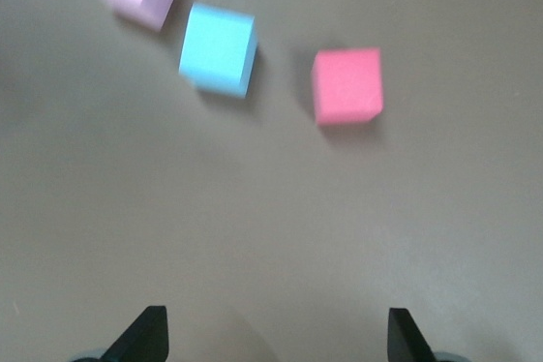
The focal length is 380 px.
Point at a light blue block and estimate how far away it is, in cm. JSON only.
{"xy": [219, 46], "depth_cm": 34.9}
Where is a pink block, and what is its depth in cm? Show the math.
Pixel: (346, 76)
Edge pixels: (314, 88), (381, 84)
Size in pixels = sqrt((381 - 314)^2 + (88 - 84)^2) = 67 px
Real size: about 6.4 cm
Distance = focal length * real size / size in pixels = 380 * 6.4 / 67 = 36.3 cm
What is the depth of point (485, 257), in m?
0.428
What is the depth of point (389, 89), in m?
0.418
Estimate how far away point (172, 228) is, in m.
0.411
